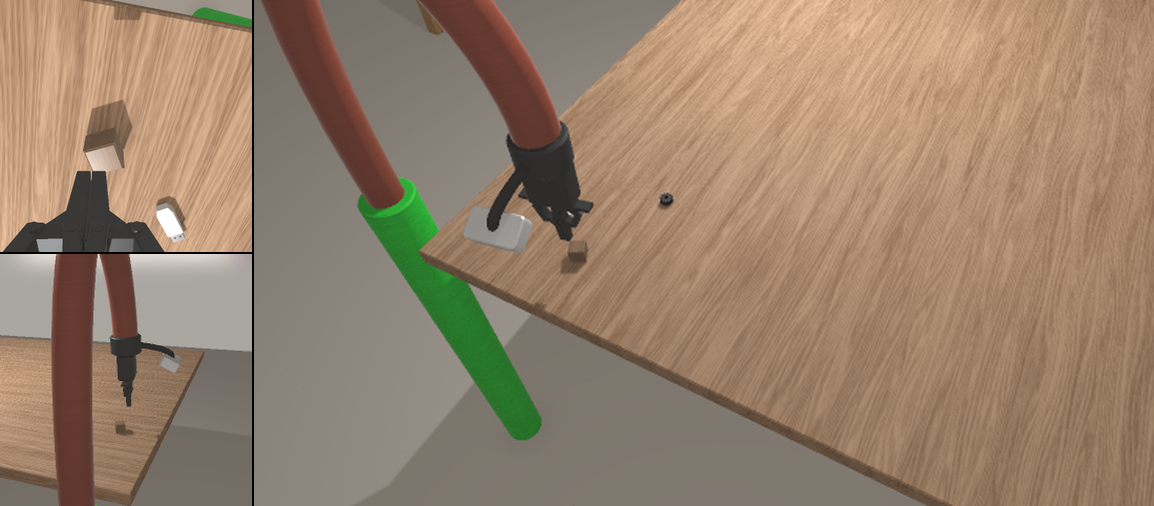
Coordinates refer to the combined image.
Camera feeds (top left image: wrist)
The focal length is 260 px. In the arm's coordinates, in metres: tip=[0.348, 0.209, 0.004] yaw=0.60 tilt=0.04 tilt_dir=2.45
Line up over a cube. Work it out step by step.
Cube: pixel (104, 151)
Going straight down, the gripper lands at: (98, 117)
Offset right in the picture ≈ 0.005 m
Offset up in the picture ≈ -0.014 m
Picture right, in the arm's axes = (cos(yaw), sin(yaw)) = (cos(0.60), sin(0.60)) = (0.825, 0.565)
Picture up, in the arm's axes = (-sin(yaw), cos(yaw)) = (-0.565, 0.825)
Move = offset right × picture right + offset up × picture up = 0.005 × (0.825, 0.565) + (-0.014) × (-0.565, 0.825) = (0.012, -0.009) m
Target = tip + move = (0.348, 0.209) + (0.012, -0.009) = (0.360, 0.200) m
Distance to move = √(0.012² + (-0.009)²) = 0.015 m
Lined up before moving (within 0.02 m)? 0.015 < 0.02, so yes
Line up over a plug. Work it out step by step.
Plug: pixel (170, 222)
Going straight down, the gripper lands at: (98, 117)
Offset right in the picture ≈ 0.063 m
Offset up in the picture ≈ -0.103 m
Picture right, in the arm's axes = (cos(yaw), sin(yaw)) = (cos(0.60), sin(0.60)) = (0.825, 0.565)
Picture up, in the arm's axes = (-sin(yaw), cos(yaw)) = (-0.565, 0.825)
Move = offset right × picture right + offset up × picture up = 0.063 × (0.825, 0.565) + (-0.103) × (-0.565, 0.825) = (0.110, -0.049) m
Target = tip + move = (0.348, 0.209) + (0.110, -0.049) = (0.458, 0.160) m
Distance to move = √(0.110² + (-0.049)²) = 0.120 m
Lined up before moving (within 0.02 m)? 0.120 ≥ 0.02, so no
